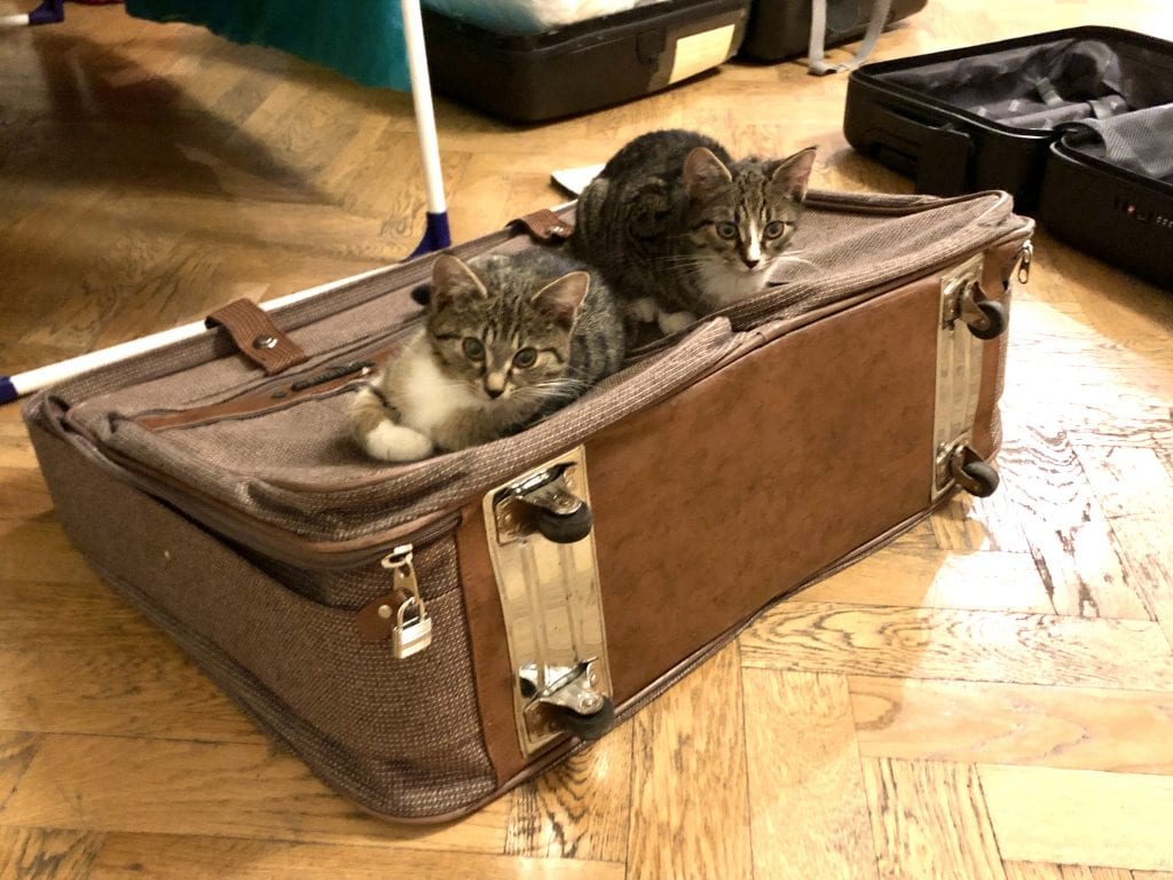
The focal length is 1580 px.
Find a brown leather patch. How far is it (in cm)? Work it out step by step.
Pixel: (763, 477)
Opposite edges: (607, 618), (938, 307)
Apparent size = √((938 - 607)² + (618 - 307)²) = 454 px
Real size ≈ 32.5 cm
Depth = focal length × real size / apparent size = 1580 × 32.5 / 454 = 113.1 cm
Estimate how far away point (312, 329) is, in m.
1.329
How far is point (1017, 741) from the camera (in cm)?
110.1
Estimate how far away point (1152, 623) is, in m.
1.199
